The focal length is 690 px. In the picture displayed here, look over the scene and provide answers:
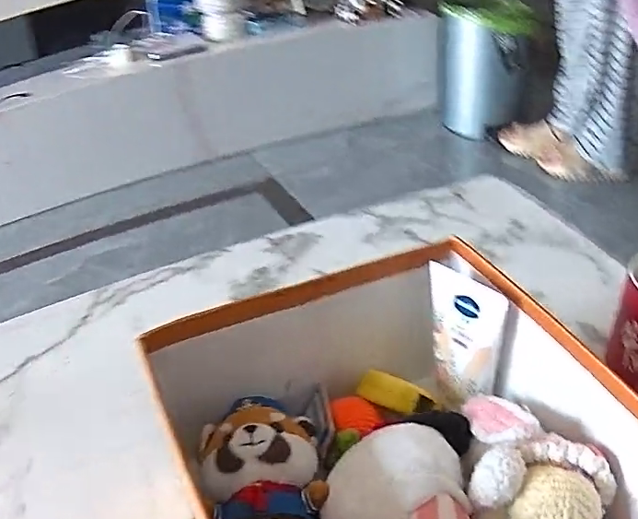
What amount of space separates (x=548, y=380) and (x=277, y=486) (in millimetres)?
158

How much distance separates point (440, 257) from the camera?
0.427 meters

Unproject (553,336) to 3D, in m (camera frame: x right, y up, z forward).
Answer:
(0.123, -0.037, 0.345)

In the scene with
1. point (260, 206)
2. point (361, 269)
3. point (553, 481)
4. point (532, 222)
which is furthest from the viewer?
point (260, 206)

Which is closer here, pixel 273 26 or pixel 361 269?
pixel 361 269

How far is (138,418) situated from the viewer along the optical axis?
1.537ft

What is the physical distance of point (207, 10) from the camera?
5.588 feet

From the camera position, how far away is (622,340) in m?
0.423

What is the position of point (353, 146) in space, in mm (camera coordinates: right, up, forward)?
(90, 298, 1789)

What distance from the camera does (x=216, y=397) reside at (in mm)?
409

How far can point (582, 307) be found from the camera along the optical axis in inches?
21.11

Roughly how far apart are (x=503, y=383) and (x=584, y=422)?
78 millimetres

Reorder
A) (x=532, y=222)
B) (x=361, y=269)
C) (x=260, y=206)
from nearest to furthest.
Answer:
1. (x=361, y=269)
2. (x=532, y=222)
3. (x=260, y=206)

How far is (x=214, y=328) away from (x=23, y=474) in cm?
18.5

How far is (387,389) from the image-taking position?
1.324ft

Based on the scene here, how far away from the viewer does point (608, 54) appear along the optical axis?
1.405m

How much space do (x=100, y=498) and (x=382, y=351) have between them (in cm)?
20.7

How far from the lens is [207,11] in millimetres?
1703

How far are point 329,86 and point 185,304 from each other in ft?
4.390

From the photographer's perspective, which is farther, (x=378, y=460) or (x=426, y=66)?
(x=426, y=66)

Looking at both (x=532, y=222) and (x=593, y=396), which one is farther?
(x=532, y=222)

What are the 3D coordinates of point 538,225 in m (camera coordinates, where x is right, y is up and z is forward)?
(0.213, 0.038, 0.652)

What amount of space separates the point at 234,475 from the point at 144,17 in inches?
68.09
